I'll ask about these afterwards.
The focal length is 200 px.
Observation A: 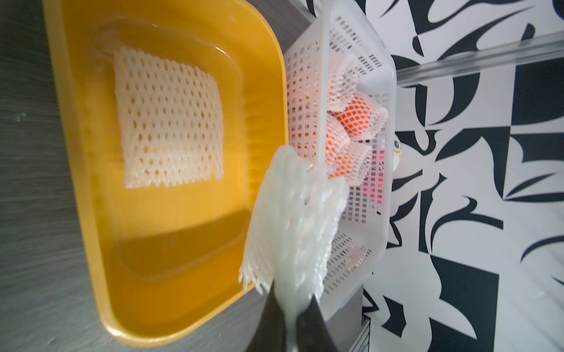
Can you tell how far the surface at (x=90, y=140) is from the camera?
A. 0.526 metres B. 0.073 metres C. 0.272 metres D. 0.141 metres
D.
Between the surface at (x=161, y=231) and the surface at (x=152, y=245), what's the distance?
0.012 metres
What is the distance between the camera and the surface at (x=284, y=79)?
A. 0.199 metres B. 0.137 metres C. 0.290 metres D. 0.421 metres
A.
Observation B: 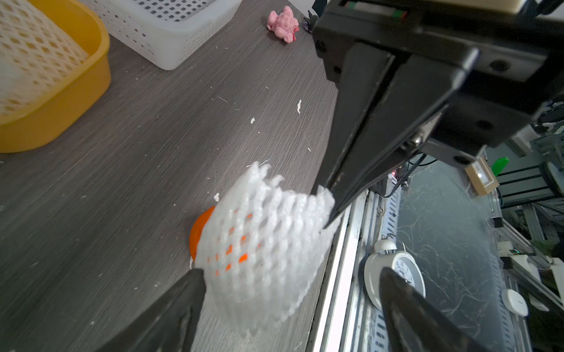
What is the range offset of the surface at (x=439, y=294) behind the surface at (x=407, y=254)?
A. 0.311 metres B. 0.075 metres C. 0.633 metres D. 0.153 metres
B.
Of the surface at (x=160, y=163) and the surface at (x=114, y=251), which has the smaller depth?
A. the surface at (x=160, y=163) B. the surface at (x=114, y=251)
B.
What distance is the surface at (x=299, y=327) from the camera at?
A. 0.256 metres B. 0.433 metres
A.
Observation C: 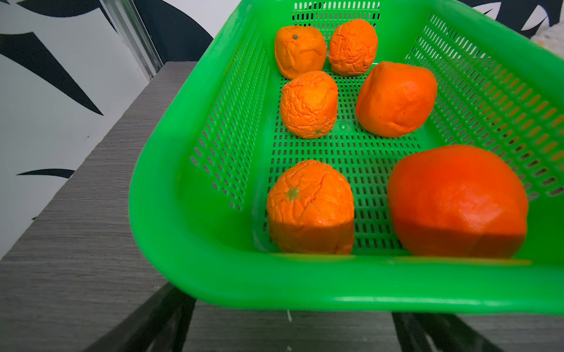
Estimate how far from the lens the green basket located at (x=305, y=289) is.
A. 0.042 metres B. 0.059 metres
B.
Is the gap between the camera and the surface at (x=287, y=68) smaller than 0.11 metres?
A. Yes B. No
B.
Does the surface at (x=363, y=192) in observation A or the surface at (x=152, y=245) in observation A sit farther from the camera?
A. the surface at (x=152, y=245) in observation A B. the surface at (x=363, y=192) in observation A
B.
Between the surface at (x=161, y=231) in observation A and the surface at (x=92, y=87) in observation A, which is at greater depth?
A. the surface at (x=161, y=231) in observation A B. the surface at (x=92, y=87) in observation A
A.
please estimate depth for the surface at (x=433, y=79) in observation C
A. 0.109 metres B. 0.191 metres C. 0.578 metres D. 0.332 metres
B.
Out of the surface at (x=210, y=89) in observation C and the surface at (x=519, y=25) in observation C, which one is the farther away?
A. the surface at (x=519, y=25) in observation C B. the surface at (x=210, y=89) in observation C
A.
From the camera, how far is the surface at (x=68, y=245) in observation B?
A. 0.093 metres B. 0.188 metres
B.
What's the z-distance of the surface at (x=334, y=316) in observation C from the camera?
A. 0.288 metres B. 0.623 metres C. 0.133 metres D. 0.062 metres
C.
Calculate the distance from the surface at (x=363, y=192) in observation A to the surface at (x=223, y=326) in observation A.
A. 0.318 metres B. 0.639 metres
A.
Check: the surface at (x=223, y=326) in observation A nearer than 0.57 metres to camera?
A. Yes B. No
A.
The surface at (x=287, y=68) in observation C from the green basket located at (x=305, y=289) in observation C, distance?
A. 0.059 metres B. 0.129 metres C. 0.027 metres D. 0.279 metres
D.
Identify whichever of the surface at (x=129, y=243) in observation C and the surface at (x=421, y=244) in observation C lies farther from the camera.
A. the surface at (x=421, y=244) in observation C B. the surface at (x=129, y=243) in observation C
B.
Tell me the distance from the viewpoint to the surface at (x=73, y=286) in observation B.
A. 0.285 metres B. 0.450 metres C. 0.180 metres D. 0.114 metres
C.
